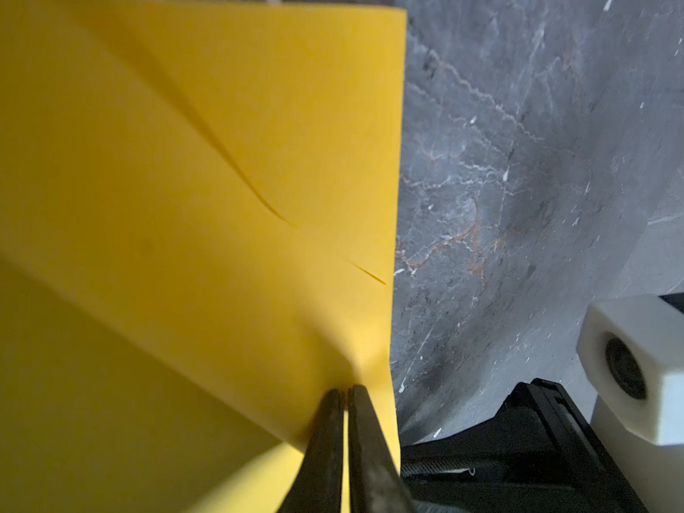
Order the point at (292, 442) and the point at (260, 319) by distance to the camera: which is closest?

Closer: the point at (260, 319)

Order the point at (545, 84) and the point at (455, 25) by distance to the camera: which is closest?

Closer: the point at (455, 25)

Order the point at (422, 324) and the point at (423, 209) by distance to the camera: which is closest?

Closer: the point at (423, 209)

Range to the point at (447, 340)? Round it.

I'd say 14 cm.

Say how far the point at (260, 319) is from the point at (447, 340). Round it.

It's about 10 cm.

